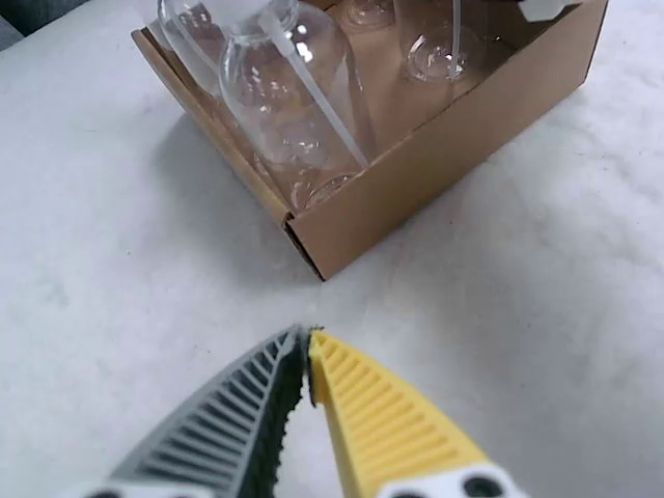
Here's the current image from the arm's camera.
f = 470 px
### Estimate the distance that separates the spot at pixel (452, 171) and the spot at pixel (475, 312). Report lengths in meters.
0.066 m

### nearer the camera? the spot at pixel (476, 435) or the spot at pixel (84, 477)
the spot at pixel (476, 435)

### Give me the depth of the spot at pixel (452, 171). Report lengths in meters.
0.211 m

